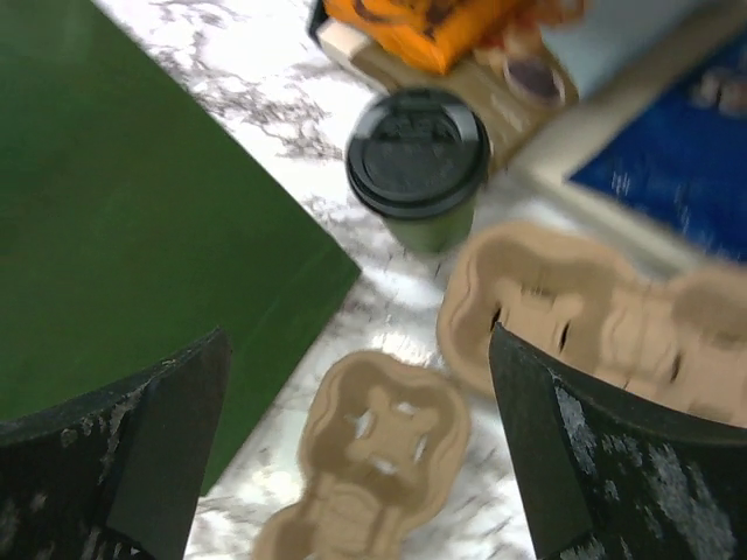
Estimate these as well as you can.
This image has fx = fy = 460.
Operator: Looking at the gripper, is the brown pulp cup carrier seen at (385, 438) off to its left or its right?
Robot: Right
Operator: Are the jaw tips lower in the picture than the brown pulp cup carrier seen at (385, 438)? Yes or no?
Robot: No
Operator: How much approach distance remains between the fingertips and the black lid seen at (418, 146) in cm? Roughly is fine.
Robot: Approx. 16 cm
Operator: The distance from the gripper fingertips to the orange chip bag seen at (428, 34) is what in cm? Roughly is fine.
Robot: Approx. 29 cm
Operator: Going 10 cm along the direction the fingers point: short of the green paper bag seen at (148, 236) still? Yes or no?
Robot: No
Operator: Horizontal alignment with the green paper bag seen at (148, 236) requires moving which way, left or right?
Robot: Left
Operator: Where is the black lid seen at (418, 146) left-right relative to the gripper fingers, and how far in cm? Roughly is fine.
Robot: 3 cm right
